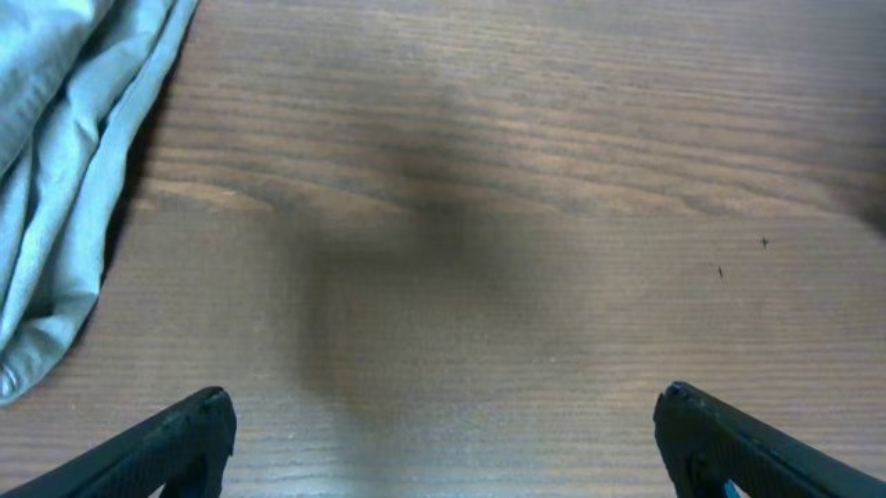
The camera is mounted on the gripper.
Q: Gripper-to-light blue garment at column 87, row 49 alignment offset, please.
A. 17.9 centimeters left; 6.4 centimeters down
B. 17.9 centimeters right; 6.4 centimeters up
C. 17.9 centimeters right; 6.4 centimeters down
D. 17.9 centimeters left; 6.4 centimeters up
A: D
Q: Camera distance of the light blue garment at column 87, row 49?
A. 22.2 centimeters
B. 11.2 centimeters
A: A
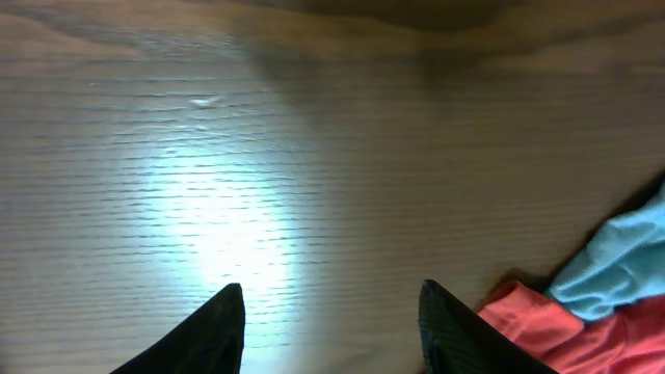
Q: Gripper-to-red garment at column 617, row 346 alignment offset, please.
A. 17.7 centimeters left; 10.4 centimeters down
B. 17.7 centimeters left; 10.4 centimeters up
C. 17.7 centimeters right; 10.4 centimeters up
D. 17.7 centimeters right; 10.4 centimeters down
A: D
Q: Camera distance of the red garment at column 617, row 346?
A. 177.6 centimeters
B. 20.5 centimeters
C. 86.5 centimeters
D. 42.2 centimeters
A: B
